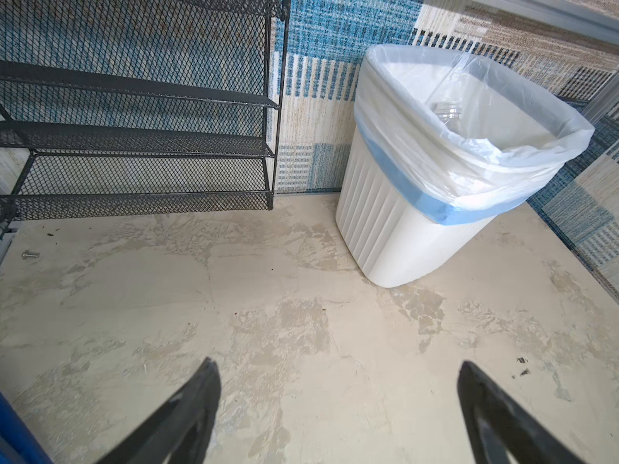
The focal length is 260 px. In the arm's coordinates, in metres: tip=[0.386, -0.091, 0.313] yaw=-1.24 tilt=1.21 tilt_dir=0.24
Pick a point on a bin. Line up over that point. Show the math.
Bin: pixel (439, 171)
Going straight down, the gripper lands at: (281, 445)
Offset right in the picture ≈ 0.116 m
Offset up in the picture ≈ 0.186 m
Picture right, in the arm's axes = (cos(yaw), sin(yaw)) = (cos(-1.24), sin(-1.24)) = (0.325, -0.946)
Picture up, in the arm's axes = (-sin(yaw), cos(yaw)) = (0.946, 0.325)
Move = offset right × picture right + offset up × picture up = 0.116 × (0.325, -0.946) + 0.186 × (0.946, 0.325) = (0.214, -0.049) m
New position = tip + move = (0.386, -0.091) + (0.214, -0.049) = (0.600, -0.140) m
Length of the move = √(0.214² + (-0.049)²) = 0.220 m
Lined up to begin with (within 0.02 m)? 0.220 ≥ 0.02, so no
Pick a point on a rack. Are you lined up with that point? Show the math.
Rack: pixel (132, 91)
Going straight down, the gripper lands at: (281, 445)
Offset right in the picture ≈ -0.244 m
Offset up in the picture ≈ 0.321 m
Picture right, in the arm's axes = (cos(yaw), sin(yaw)) = (cos(-1.24), sin(-1.24)) = (0.325, -0.946)
Picture up, in the arm's axes = (-sin(yaw), cos(yaw)) = (0.946, 0.325)
Move = offset right × picture right + offset up × picture up = -0.244 × (0.325, -0.946) + 0.321 × (0.946, 0.325) = (0.224, 0.335) m
New position = tip + move = (0.386, -0.091) + (0.224, 0.335) = (0.610, 0.244) m
Length of the move = √(0.224² + 0.335²) = 0.403 m
Lined up (within 0.02 m)? 0.403 ≥ 0.02, so no
